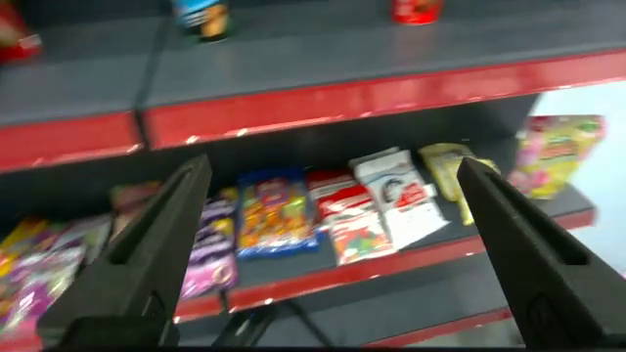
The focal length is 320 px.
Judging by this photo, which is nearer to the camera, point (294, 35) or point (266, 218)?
point (294, 35)

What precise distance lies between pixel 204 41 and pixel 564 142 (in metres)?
0.746

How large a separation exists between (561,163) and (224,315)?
0.960 meters

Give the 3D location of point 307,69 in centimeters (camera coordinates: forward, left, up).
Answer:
(36.9, 0.6, 13.2)

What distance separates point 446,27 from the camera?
45.5 centimetres

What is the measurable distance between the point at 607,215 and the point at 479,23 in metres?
1.368

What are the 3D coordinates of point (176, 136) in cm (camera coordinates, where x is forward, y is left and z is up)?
(34.0, 14.6, 5.0)

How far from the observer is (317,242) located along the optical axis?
2.164 ft

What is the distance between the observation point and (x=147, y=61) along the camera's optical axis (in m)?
0.404

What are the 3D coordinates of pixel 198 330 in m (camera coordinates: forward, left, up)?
(0.917, 0.331, -0.422)

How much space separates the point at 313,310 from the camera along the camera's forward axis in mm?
981

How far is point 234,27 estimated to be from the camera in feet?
1.570

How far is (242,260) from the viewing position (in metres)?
0.653

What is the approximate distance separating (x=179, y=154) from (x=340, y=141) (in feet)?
1.281

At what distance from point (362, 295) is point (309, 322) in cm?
18.4

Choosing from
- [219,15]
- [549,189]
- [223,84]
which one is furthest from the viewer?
[549,189]

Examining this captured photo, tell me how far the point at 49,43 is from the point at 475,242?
2.810ft

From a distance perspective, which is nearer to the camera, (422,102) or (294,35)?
(422,102)

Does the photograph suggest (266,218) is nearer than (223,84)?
No

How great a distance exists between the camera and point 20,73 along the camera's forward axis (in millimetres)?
399

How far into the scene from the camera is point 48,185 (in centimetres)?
73.6

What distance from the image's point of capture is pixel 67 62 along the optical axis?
16.40 inches

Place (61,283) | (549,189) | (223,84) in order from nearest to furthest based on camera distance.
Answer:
(223,84)
(61,283)
(549,189)
